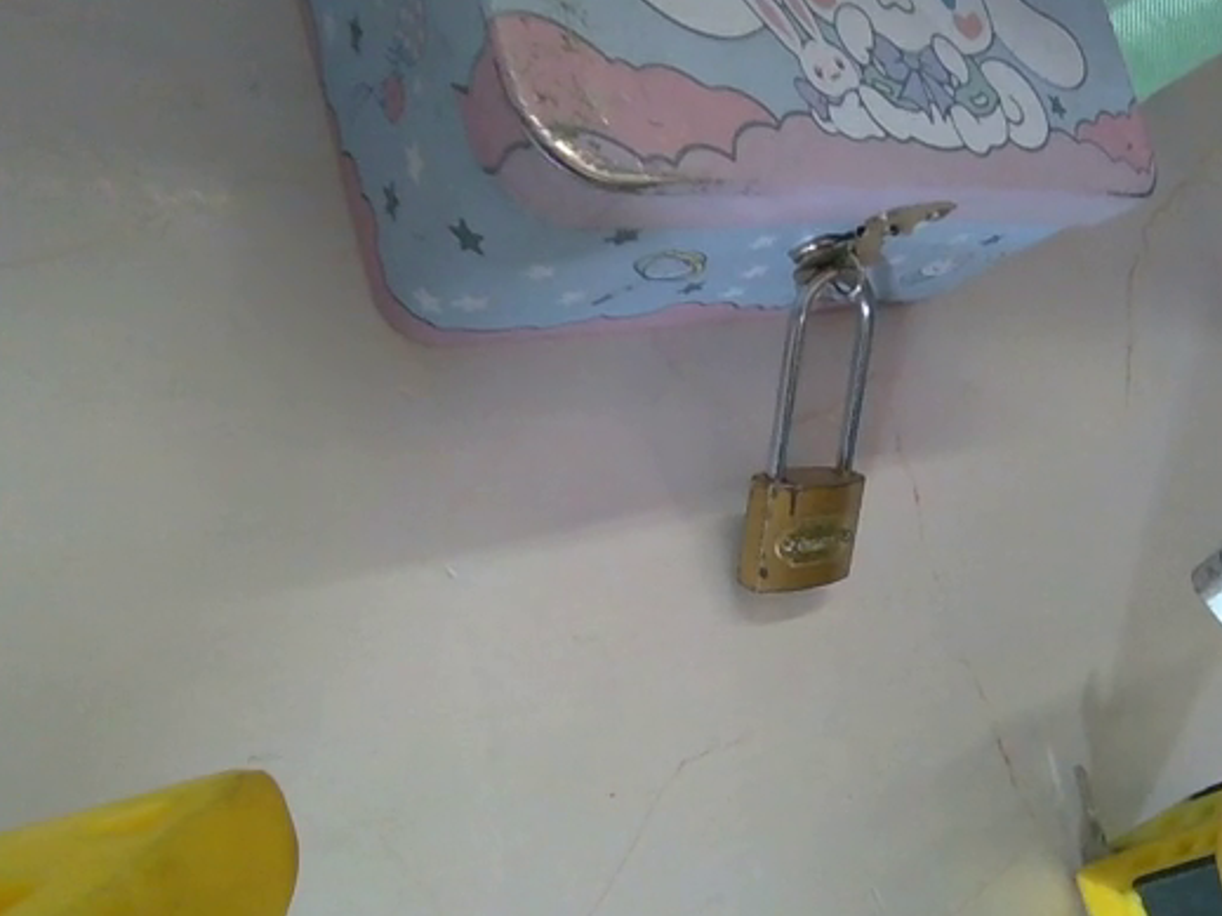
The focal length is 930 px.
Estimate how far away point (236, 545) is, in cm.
15.7
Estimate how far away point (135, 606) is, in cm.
14.6
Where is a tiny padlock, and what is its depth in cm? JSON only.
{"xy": [801, 507], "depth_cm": 20.6}
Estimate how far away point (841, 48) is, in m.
0.165
